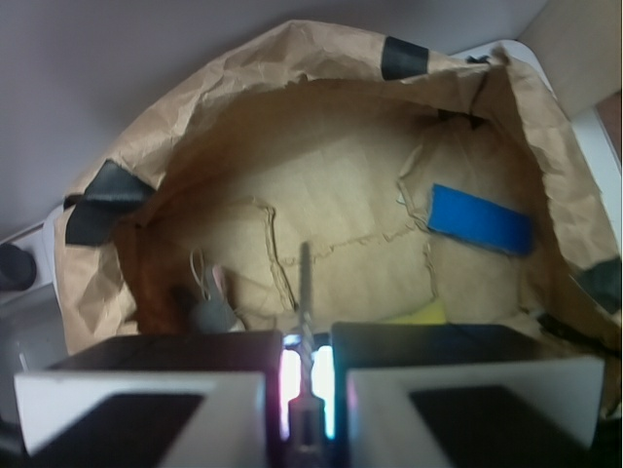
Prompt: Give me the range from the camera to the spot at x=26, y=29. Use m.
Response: Its depth is about 0.118 metres.

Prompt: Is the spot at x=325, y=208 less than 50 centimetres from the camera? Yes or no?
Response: yes

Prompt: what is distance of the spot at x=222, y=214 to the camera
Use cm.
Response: The camera is 23.3 centimetres from the spot at x=222, y=214.

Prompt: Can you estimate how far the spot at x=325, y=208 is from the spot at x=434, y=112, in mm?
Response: That's roughly 104 millimetres.

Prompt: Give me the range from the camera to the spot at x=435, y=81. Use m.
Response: Somewhere near 0.134 metres.

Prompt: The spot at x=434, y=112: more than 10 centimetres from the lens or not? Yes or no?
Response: yes

